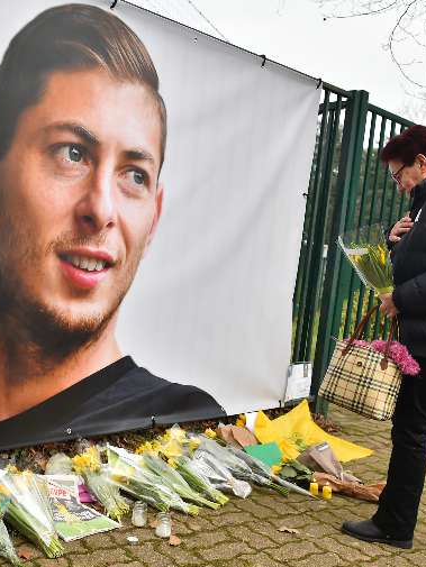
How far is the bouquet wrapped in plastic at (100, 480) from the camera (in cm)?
358.4
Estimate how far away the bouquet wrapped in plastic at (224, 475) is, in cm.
398.0
